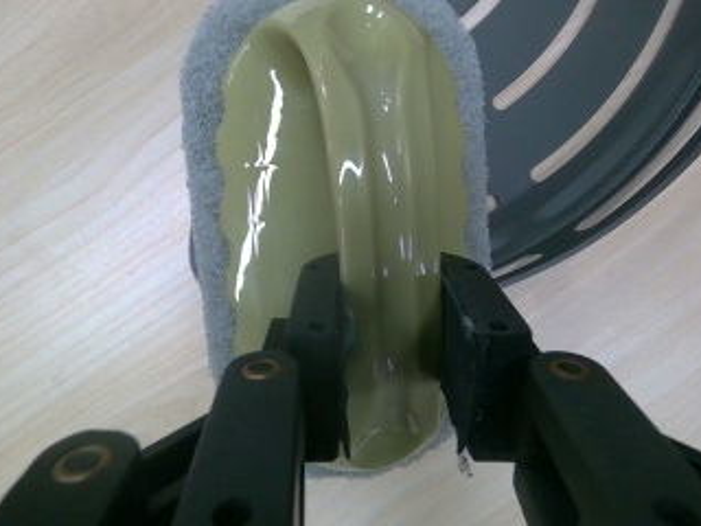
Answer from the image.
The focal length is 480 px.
Tell which is farther away: the spot at pixel 7,115 or the spot at pixel 419,95.
Answer: spot at pixel 7,115
depth of the spot at pixel 623,134
Answer in centimetres. Just the number.
Answer: 24.0
Work out which of the spot at pixel 544,323 and the spot at pixel 480,430 is closer to the camera.
Answer: spot at pixel 480,430
Which is more close to camera, the spot at pixel 106,502 or the spot at pixel 375,286?
Answer: spot at pixel 106,502
